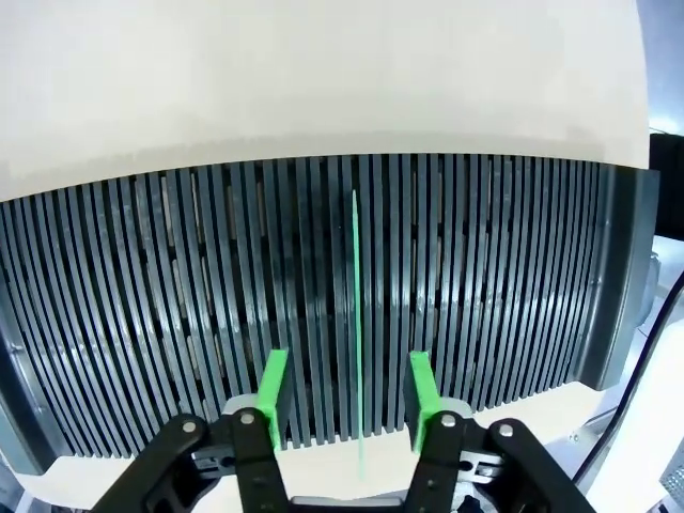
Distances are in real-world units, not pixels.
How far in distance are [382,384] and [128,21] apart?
263 mm

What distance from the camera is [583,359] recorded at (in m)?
0.262

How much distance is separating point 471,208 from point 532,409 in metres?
0.212

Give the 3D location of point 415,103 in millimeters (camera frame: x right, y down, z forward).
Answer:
(42, -94, 203)

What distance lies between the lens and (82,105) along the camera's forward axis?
165 millimetres

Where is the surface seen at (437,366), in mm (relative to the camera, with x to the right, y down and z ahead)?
(61, 63, 233)

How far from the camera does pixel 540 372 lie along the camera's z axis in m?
0.260

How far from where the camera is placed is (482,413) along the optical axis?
0.278 meters

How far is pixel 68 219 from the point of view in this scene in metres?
0.162

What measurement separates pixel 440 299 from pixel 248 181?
12.7 cm

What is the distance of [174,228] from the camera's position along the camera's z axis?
176 mm

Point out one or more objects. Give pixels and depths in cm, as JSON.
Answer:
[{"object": "rack", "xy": [160, 298], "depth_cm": 18.5}, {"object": "BCB", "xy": [356, 310], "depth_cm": 20.7}]

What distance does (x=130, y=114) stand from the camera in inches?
6.84

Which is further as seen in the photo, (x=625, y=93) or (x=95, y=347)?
(x=625, y=93)

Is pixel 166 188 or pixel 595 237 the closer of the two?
pixel 166 188

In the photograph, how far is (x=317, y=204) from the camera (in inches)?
7.42

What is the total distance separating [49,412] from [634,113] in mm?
498

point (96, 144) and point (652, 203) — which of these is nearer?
point (96, 144)
